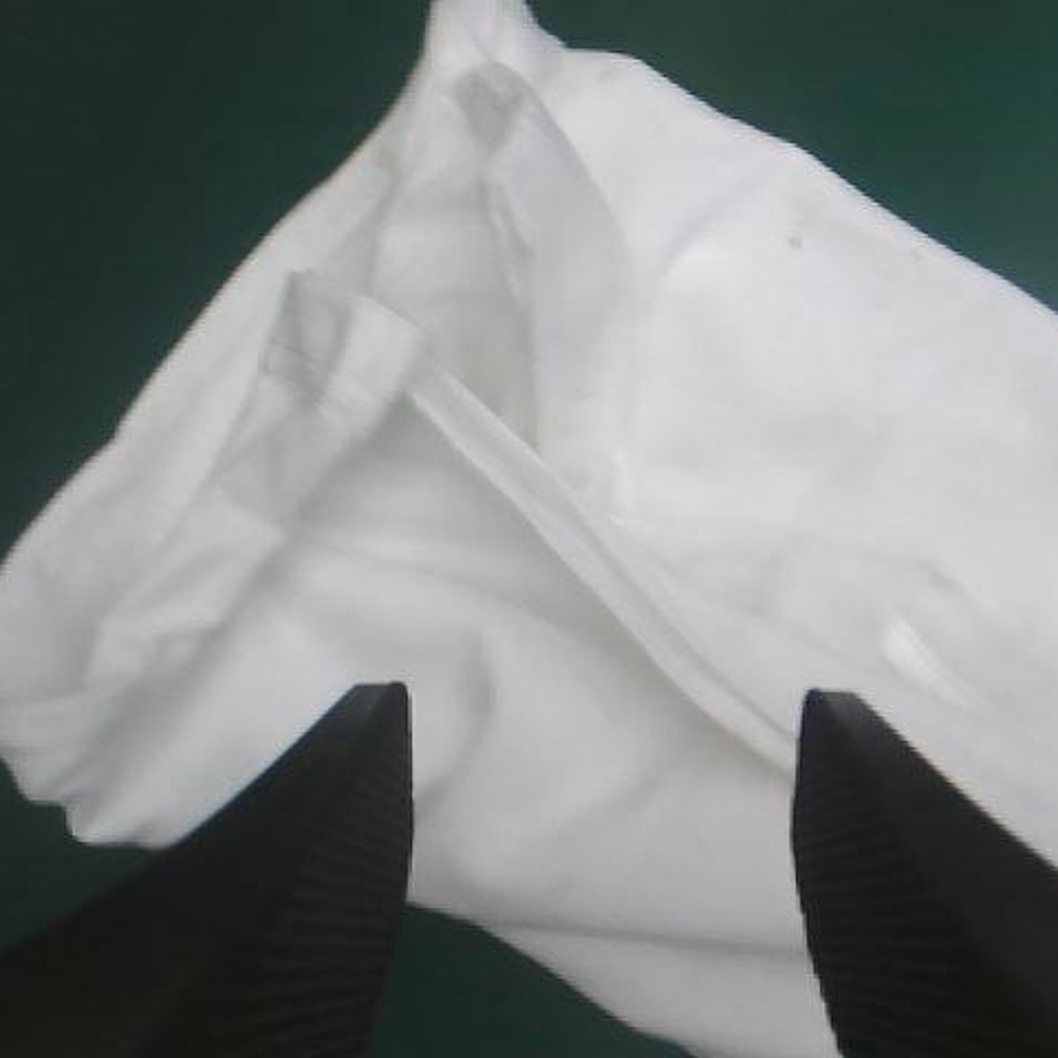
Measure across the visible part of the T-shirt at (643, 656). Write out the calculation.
Actual size: about 19.5 cm
Endpoints: (477, 922), (911, 229)
Size in the image = sqrt((911 - 477)^2 + (922 - 229)^2) = 818 px
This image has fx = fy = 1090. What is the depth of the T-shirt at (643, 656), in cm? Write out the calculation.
Distance from the camera = focal length * actual size / size in the image = 1090 * 19.5 / 818 = 26.0 cm
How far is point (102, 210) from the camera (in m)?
0.33
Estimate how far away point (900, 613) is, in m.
0.24
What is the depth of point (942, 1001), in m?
0.08
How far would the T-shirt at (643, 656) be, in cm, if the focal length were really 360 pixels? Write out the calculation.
Distance from the camera = focal length * actual size / size in the image = 360 * 19.5 / 818 = 8.6 cm
